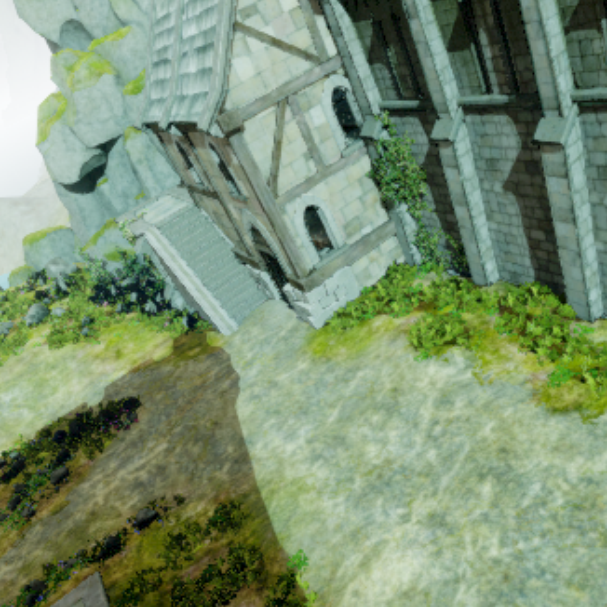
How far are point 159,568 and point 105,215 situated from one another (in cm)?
2398

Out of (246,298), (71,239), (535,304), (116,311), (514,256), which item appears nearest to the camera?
(535,304)

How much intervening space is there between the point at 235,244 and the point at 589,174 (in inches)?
594

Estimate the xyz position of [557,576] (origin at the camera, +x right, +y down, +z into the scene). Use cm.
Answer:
(432, 462, 962)

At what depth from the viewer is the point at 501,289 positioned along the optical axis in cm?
1736

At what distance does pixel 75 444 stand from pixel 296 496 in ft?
32.9

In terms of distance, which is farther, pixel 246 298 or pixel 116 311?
pixel 116 311

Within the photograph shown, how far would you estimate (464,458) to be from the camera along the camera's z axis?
12749 mm

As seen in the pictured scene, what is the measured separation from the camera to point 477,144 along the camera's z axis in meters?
15.9

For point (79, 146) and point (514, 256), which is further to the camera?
point (79, 146)

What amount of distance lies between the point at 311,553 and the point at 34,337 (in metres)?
21.2

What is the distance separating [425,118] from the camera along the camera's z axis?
681 inches

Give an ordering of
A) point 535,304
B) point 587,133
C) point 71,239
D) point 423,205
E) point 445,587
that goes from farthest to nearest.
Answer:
point 71,239 > point 423,205 > point 535,304 > point 587,133 > point 445,587

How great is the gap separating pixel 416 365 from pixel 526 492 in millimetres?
5585

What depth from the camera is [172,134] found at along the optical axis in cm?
2311

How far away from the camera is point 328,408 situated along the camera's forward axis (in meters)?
16.8

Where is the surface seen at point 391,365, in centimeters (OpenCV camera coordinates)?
(260, 182, 1697)

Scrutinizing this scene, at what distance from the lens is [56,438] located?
21.8m

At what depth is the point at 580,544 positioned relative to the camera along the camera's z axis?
989 cm

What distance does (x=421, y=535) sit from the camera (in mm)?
11591

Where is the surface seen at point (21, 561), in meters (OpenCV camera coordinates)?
(-7.80, 7.23, 17.16)

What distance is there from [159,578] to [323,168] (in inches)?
497

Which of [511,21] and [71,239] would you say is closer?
[511,21]
